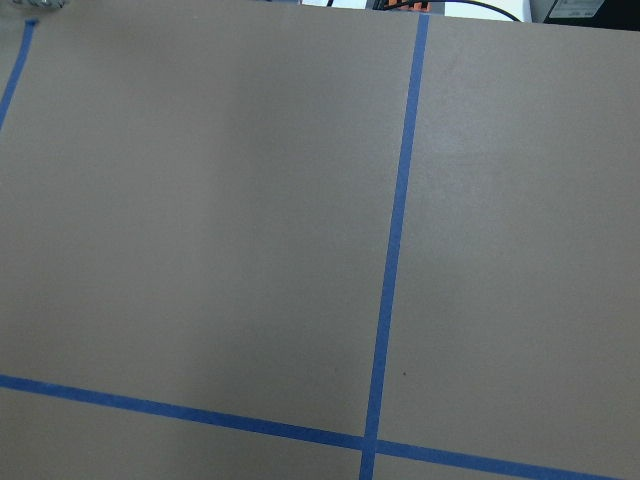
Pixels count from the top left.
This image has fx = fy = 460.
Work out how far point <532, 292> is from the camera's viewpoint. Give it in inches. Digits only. 15
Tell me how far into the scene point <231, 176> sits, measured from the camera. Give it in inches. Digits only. 17
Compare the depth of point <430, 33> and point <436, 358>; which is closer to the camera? point <436, 358>
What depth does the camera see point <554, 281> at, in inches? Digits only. 15
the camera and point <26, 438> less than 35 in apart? yes
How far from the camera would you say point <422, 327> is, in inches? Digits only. 15
